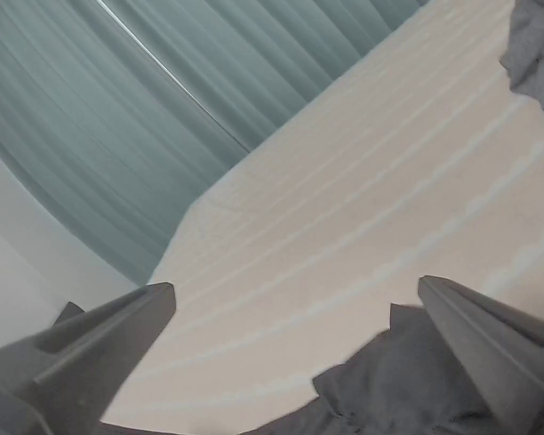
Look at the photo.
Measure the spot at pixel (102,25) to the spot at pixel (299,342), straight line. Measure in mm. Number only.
1688
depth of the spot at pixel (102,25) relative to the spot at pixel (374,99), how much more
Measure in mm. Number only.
556
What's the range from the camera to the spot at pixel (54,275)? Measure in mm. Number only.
1840
